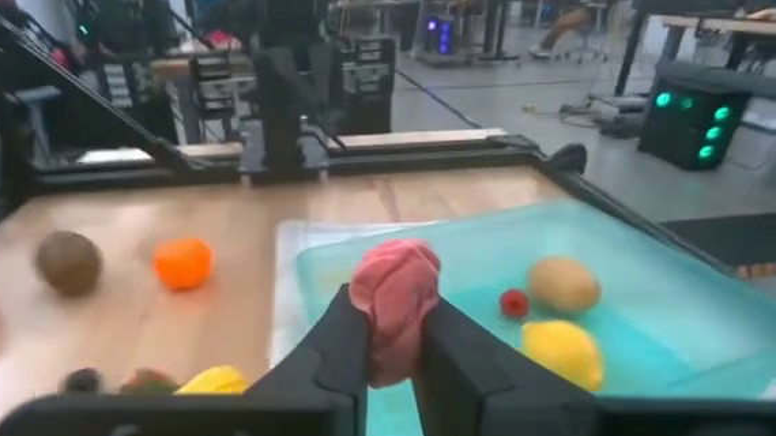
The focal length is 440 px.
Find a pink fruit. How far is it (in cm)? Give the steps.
Position in the image: (396, 305)
Endpoints: (385, 243), (416, 369)
Size in pixels = √((416 − 385)² + (369 − 243)²) = 130 px
True size ≈ 2.6 cm
Depth = focal length × true size ÷ size in pixels = 440 × 2.6 ÷ 130 = 8.8 cm
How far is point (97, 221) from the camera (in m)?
0.529
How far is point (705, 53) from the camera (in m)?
2.961
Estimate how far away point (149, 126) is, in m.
1.877
